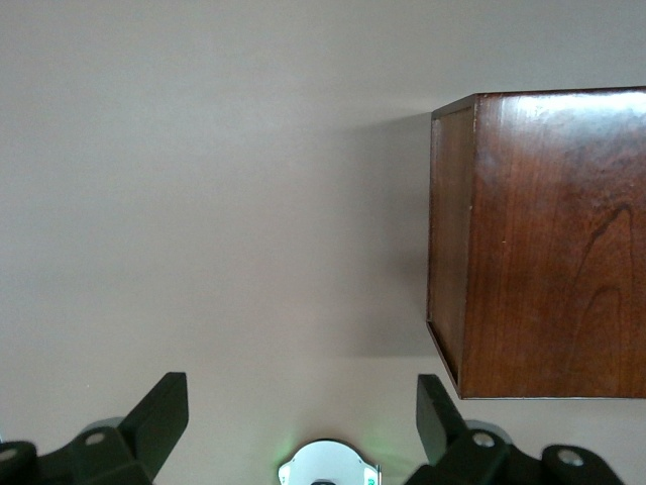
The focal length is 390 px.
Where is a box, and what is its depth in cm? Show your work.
Location: (544, 243)
Opposite edges: (536, 92), (536, 397)
Span in the image = 397 − 92 = 305 px
Real span ≈ 33.9 cm
Distance = focal length × real span ÷ span in the image = 390 × 33.9 ÷ 305 = 43.3 cm
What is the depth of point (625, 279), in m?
0.418
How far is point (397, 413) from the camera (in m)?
0.712
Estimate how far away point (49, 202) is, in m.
0.651
